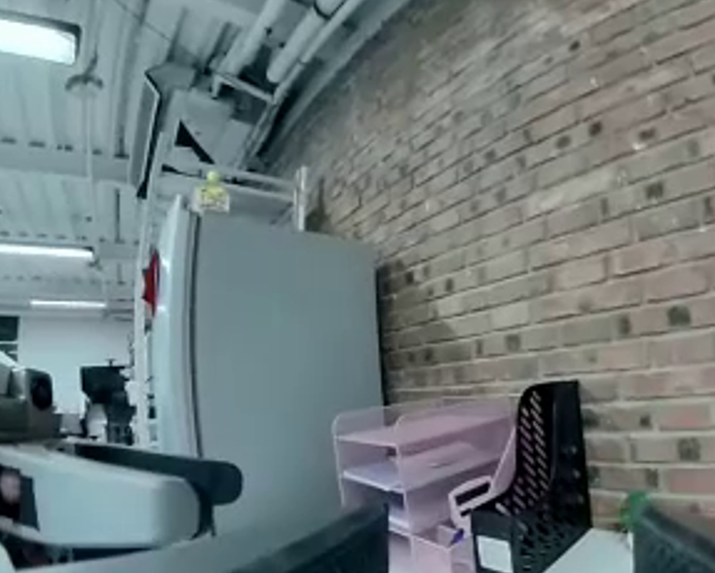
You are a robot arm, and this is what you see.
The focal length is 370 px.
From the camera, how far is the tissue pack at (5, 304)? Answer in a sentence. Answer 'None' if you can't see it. None
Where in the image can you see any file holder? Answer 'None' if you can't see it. (534, 482)
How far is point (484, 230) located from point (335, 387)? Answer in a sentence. I get 54.9 centimeters.
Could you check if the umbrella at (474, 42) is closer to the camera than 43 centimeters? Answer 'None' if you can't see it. None
